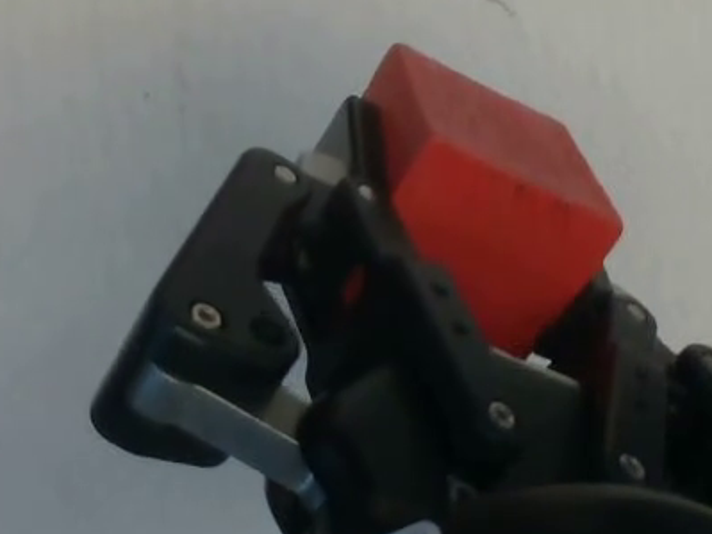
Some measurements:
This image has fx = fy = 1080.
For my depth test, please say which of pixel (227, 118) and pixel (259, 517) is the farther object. Pixel (259, 517).
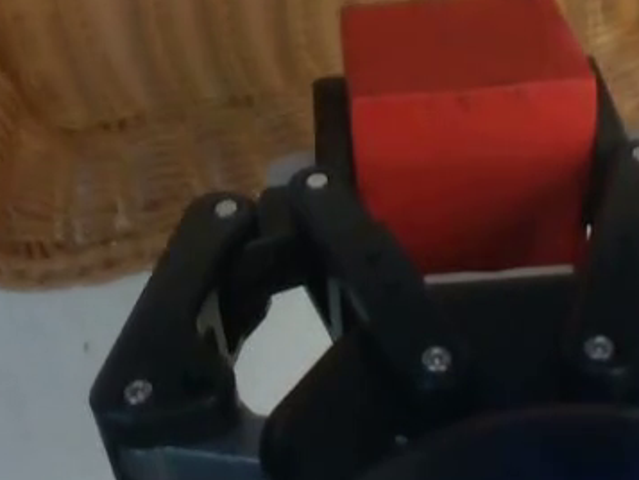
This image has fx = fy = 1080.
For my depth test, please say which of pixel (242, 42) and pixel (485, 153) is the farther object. Pixel (242, 42).
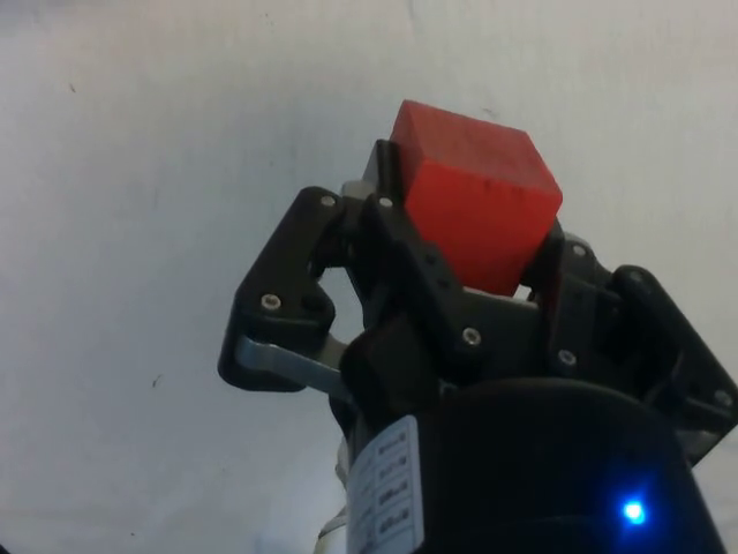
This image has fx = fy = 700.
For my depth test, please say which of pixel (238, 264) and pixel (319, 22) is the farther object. Pixel (238, 264).
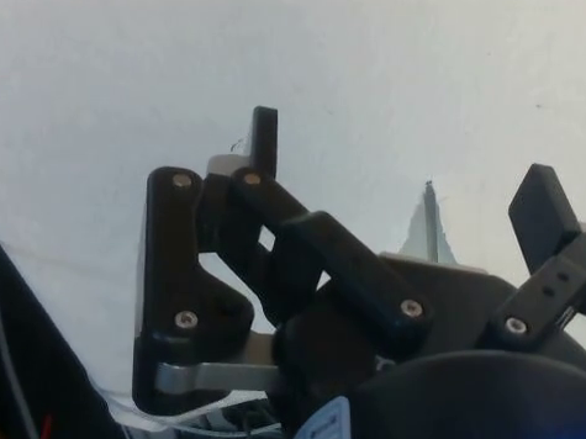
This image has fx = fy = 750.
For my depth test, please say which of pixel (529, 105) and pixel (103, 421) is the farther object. Pixel (103, 421).
